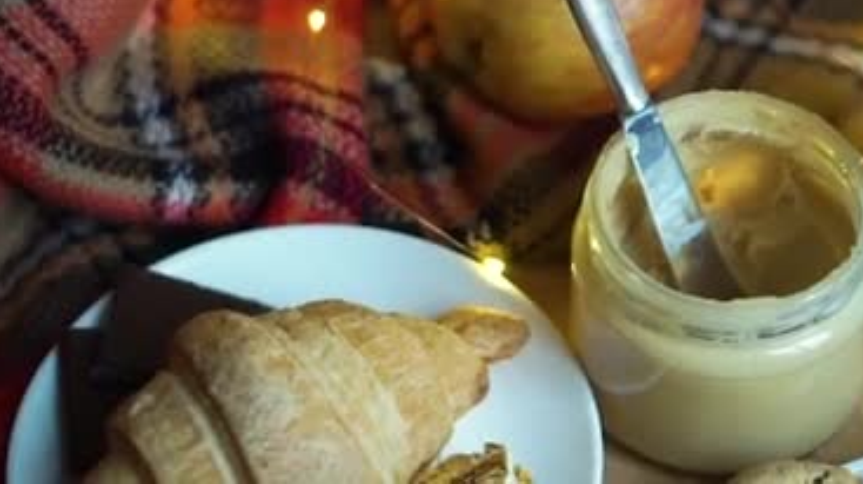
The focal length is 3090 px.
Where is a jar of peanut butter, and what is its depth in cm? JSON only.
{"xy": [779, 271], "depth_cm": 86.5}
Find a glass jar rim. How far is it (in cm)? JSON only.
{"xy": [744, 308], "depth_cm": 79.9}
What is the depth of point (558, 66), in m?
0.894
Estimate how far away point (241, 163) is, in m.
0.901
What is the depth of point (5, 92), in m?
0.876
